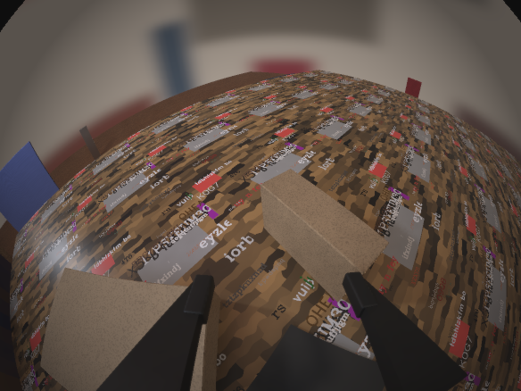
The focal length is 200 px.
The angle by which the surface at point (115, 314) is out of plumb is 90°.
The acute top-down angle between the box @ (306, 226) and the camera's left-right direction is 54°.
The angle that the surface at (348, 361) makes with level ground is 0°.
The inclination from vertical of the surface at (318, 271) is 0°.
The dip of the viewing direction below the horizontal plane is 44°.
